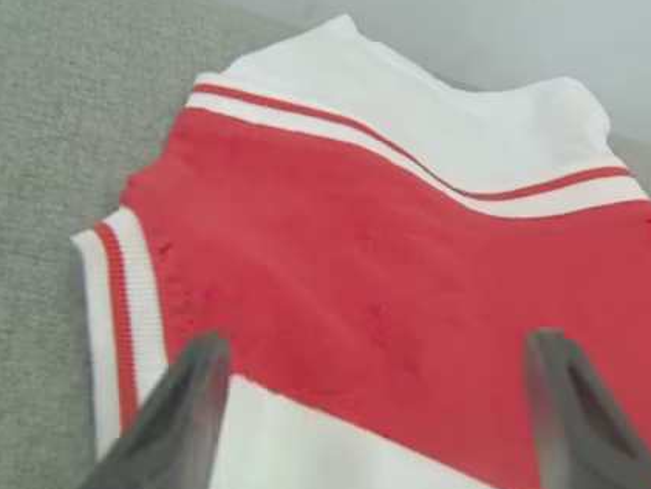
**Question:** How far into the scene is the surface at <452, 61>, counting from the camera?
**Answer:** 466 millimetres

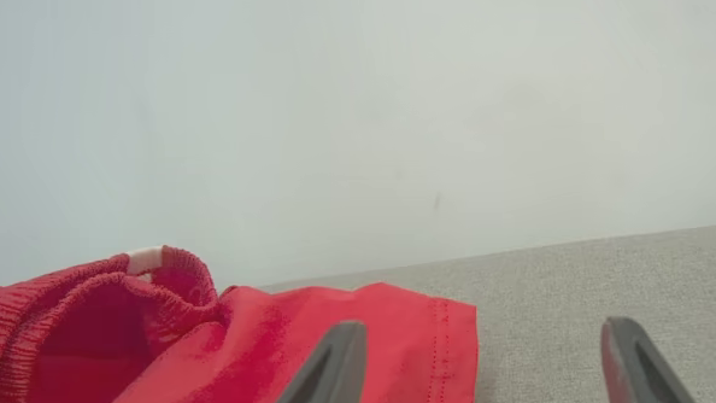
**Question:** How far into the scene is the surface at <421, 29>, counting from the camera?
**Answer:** 556 millimetres

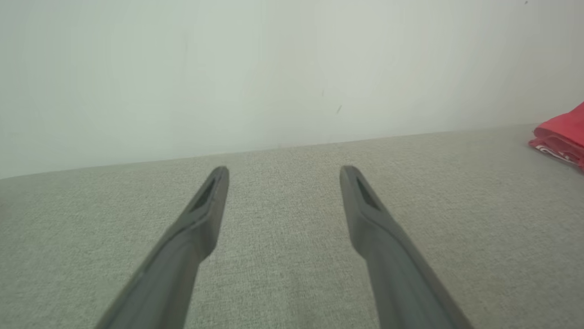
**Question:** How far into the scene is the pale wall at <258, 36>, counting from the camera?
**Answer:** 449 millimetres

